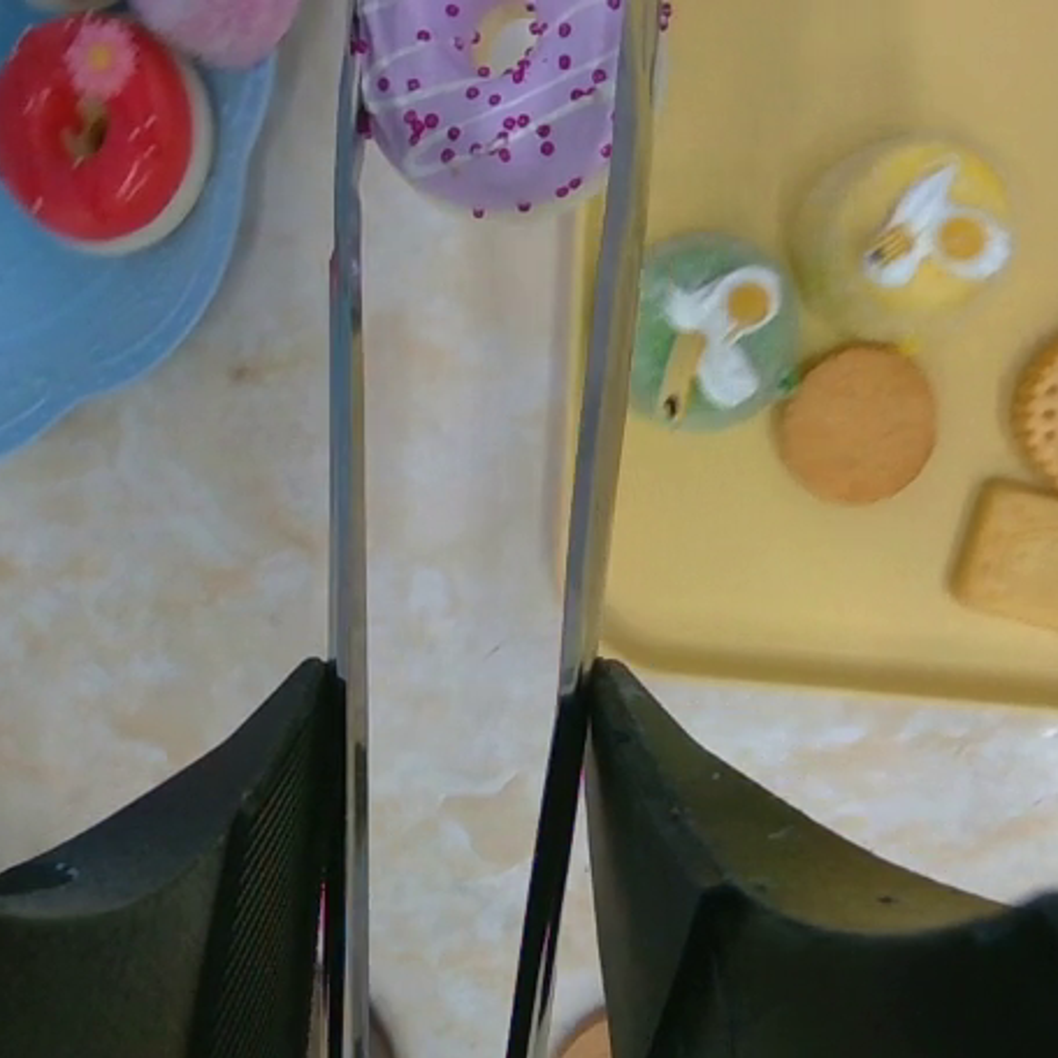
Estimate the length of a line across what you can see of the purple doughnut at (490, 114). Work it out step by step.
True span ≈ 3.9 cm
Edge pixels: (367, 107), (611, 107)
Span in the image = 611 - 367 = 244 px
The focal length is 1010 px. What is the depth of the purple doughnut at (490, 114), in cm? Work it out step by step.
Depth = focal length × true span / span in the image = 1010 × 3.9 / 244 = 16.1 cm
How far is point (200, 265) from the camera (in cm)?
30.7
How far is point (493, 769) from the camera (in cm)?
32.8
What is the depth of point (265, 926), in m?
0.081
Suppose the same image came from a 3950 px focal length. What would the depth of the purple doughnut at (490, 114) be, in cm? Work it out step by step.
Depth = focal length × true span / span in the image = 3950 × 3.9 / 244 = 63.1 cm
